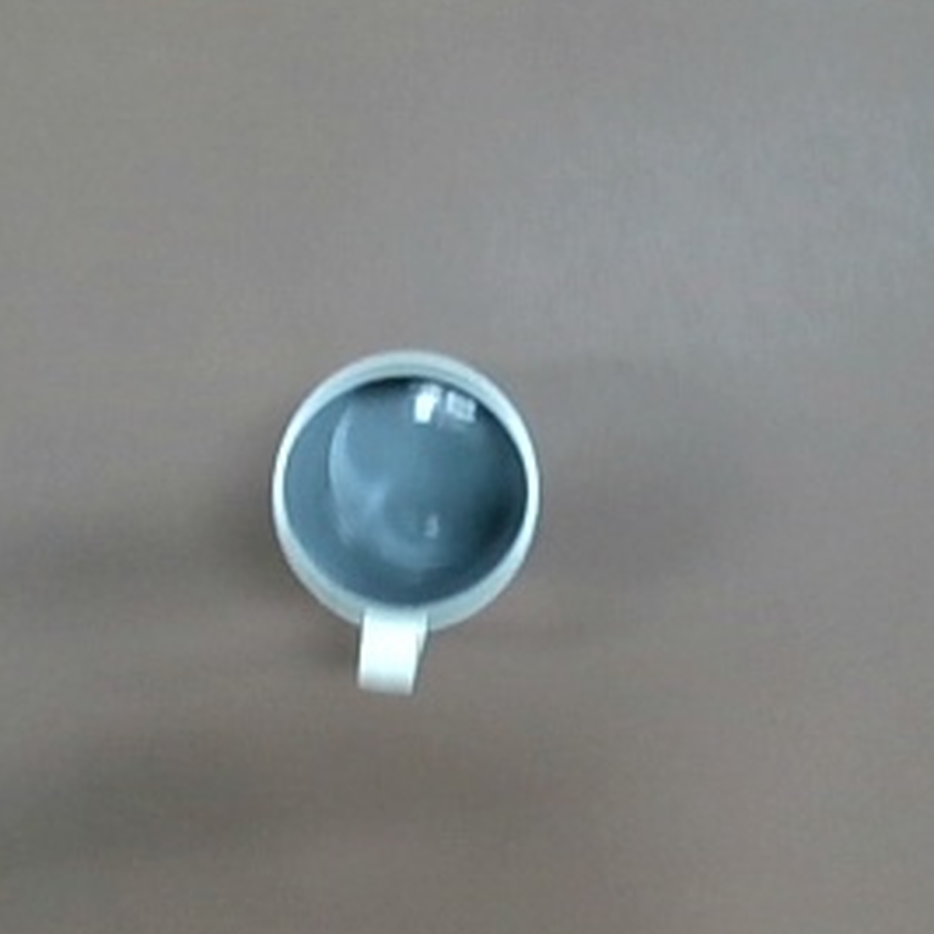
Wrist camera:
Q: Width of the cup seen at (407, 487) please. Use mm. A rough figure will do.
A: 93 mm
